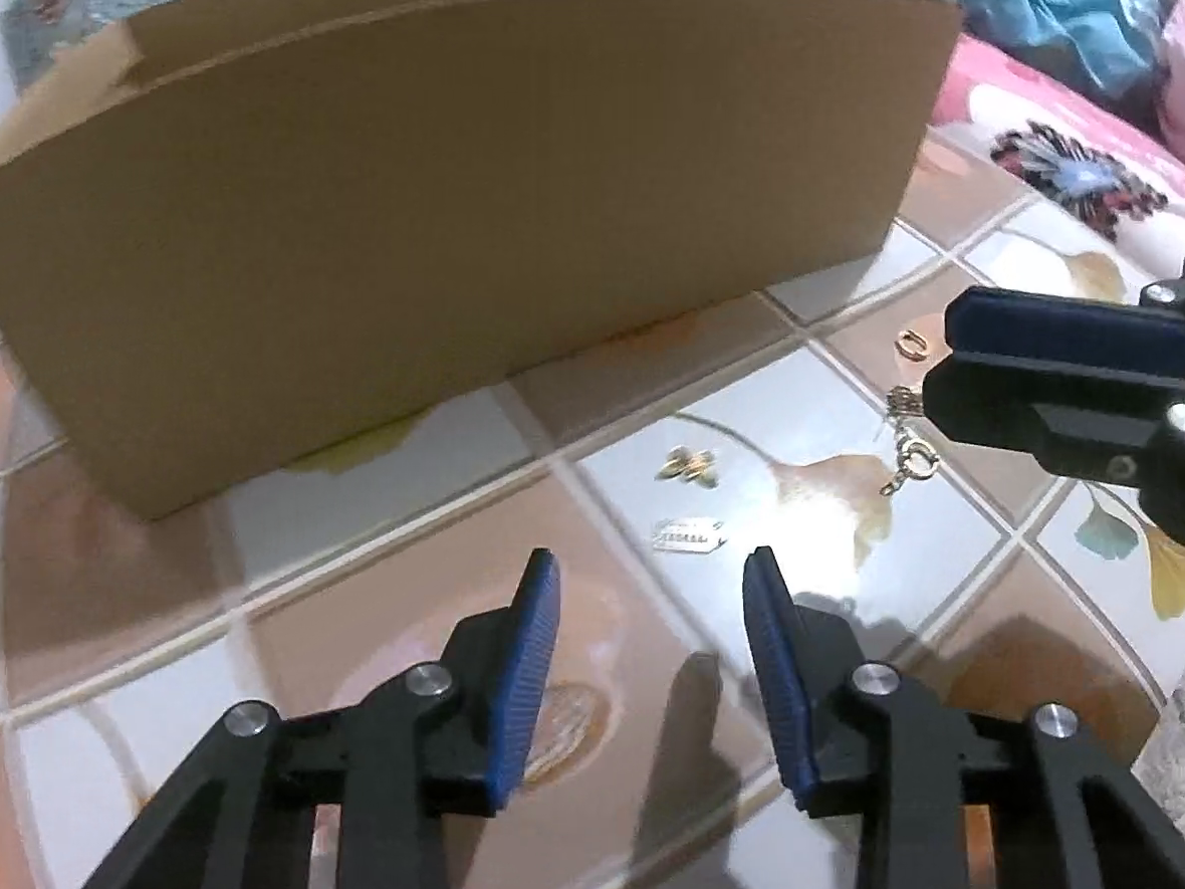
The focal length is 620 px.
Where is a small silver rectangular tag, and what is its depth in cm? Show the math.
Location: (689, 534)
Opposite edges: (652, 536), (727, 536)
Apparent size = 727 − 652 = 75 px
True size ≈ 1.9 cm
Depth = focal length × true size / apparent size = 620 × 1.9 / 75 = 15.7 cm
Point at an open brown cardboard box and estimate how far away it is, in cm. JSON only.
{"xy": [447, 198], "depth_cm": 12.5}
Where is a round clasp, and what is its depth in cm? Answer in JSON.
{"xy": [909, 451], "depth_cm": 17.8}
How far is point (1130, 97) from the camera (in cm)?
45.0
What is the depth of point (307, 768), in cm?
6.3
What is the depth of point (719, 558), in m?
0.151
